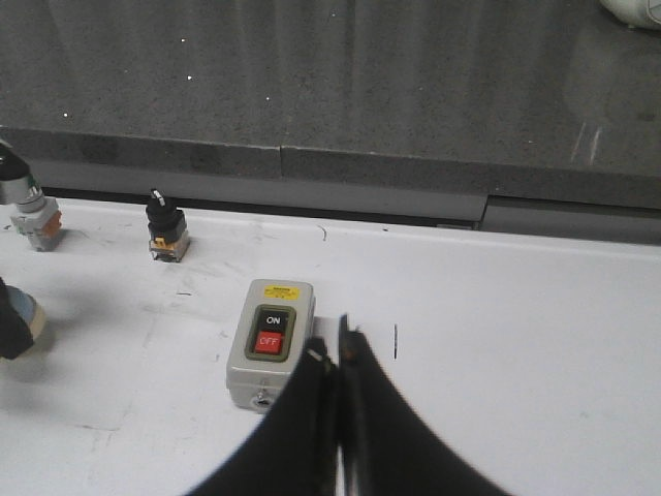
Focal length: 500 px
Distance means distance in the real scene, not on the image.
### How far apart, point to point, are the spot at pixel (406, 323) and the spot at pixel (499, 119)?
26.1 centimeters

### Give me the depth of the spot at pixel (406, 323).
46.0 centimeters

### How much distance separates the camera from the spot at pixel (363, 76)?
64.2 centimeters

### distance from camera to the spot at pixel (34, 459)?
36.2 centimeters

